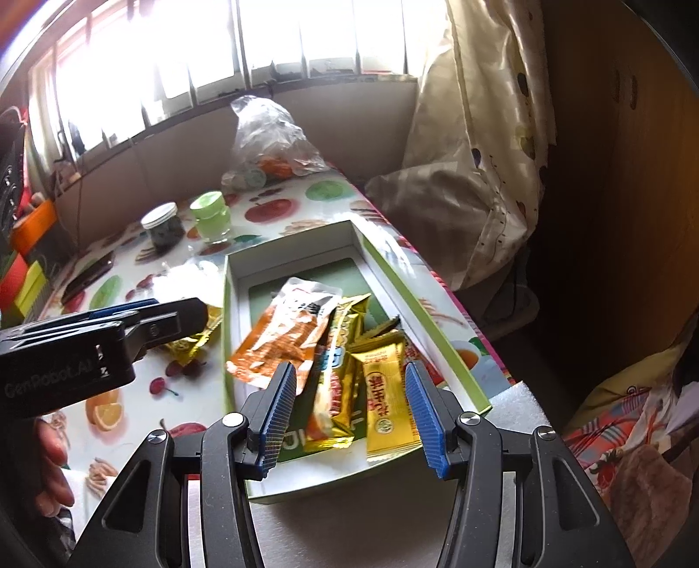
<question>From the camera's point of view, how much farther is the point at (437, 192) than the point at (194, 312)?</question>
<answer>43.2 cm.</answer>
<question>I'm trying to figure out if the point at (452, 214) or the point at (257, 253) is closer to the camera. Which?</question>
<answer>The point at (257, 253).</answer>
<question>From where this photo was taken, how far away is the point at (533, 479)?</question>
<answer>4.9 cm.</answer>
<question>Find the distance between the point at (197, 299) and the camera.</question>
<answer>12.2 cm.</answer>
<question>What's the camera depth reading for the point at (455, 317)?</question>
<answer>22.8 cm.</answer>
